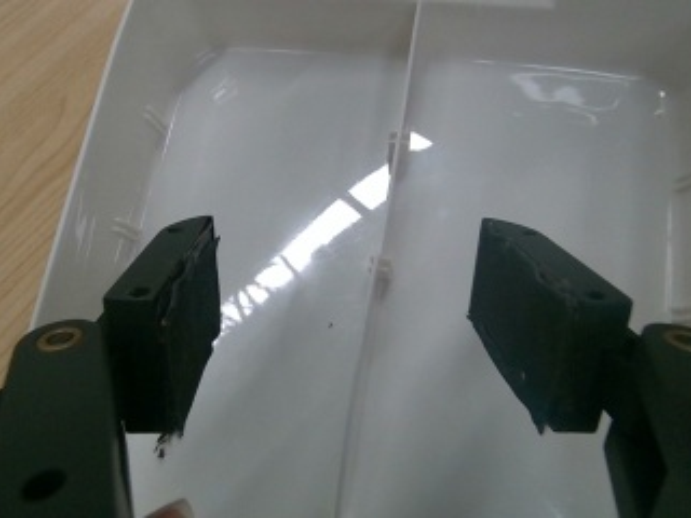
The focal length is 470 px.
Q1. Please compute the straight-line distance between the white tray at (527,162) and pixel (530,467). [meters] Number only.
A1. 0.091

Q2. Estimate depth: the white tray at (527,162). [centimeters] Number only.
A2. 15.3

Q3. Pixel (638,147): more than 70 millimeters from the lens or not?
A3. Yes

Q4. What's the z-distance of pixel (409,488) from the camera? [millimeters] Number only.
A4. 133

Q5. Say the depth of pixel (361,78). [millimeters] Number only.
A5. 163

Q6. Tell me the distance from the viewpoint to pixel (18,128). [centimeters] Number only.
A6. 16.8

